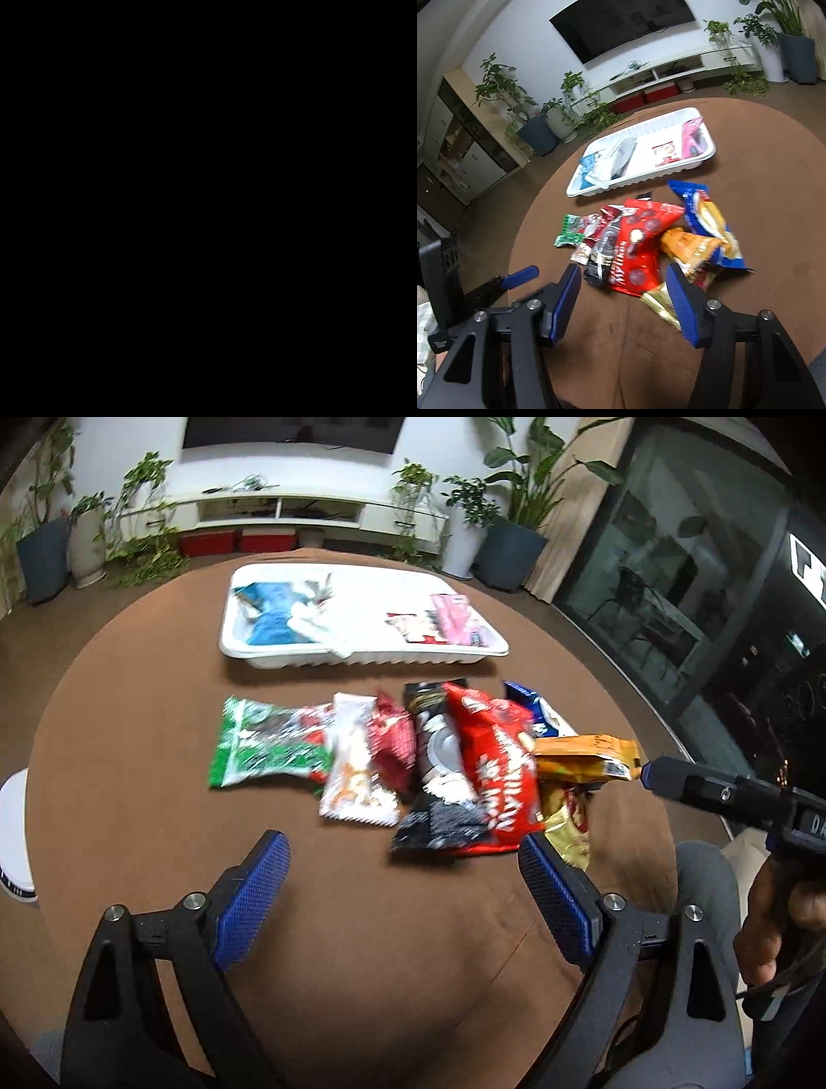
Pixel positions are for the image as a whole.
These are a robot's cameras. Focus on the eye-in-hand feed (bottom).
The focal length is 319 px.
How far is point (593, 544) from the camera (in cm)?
227.9
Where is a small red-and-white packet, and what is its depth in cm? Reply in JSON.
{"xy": [416, 627], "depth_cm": 37.4}
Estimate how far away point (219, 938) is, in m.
0.058
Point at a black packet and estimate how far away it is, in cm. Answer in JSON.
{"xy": [439, 794], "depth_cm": 17.6}
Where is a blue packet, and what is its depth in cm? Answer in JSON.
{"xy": [271, 616], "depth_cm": 26.6}
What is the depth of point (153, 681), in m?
0.216
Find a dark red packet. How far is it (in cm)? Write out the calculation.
Location: (395, 740)
Edge pixels: (369, 744), (416, 739)
Span in pixels = sqrt((416 - 369)^2 + (744 - 739)^2) = 47 px
True span ≈ 3.0 cm
Distance = focal length * true span / span in pixels = 319 * 3.0 / 47 = 20.4 cm
